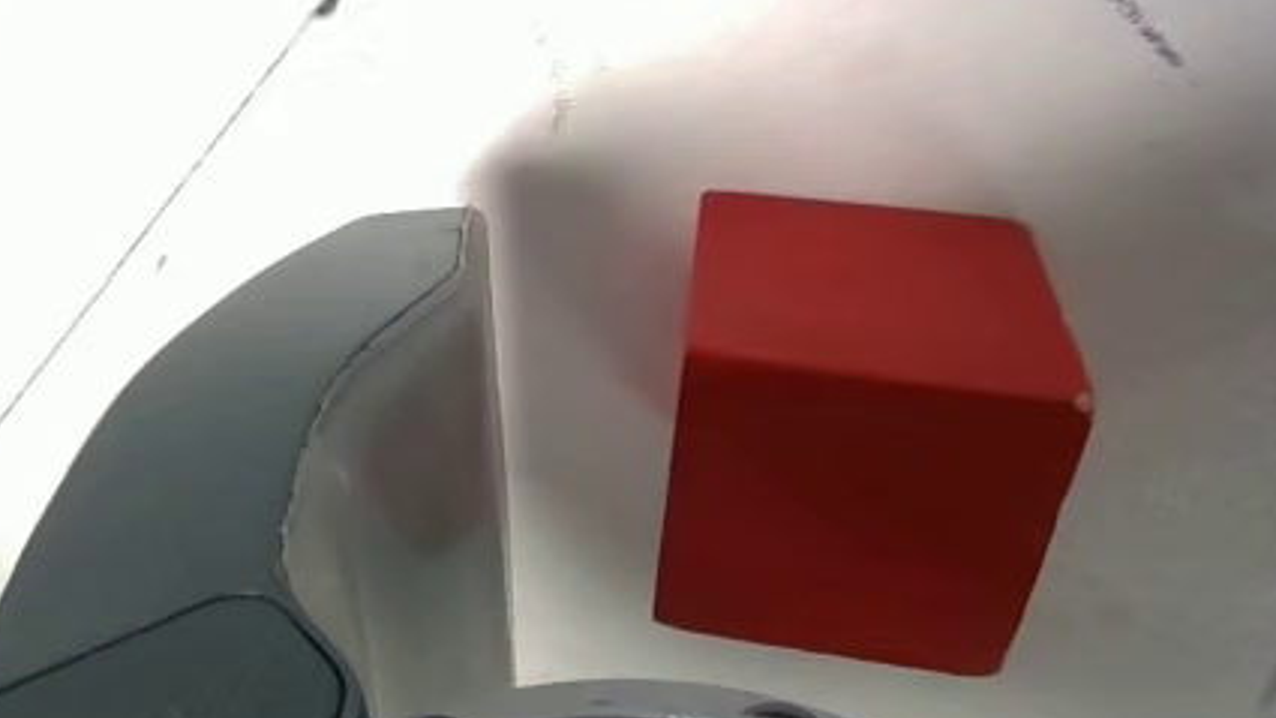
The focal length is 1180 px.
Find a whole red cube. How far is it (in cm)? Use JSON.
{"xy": [869, 434], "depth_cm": 11.9}
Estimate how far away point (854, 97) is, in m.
0.14
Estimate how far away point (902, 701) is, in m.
0.19
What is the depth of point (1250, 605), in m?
0.17
